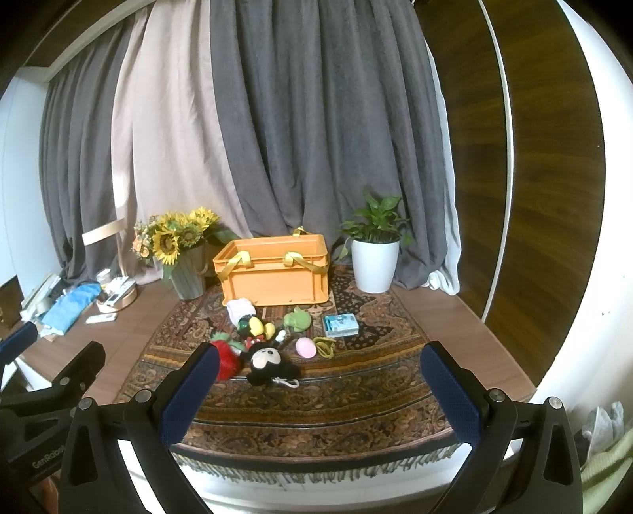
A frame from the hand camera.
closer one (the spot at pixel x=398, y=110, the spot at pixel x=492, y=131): spot at pixel x=492, y=131
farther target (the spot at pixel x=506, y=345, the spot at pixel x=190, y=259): spot at pixel x=190, y=259
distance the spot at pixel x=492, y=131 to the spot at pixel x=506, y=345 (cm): 50.2
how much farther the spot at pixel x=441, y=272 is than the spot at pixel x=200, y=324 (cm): 12.3
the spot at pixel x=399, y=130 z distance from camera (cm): 55.4
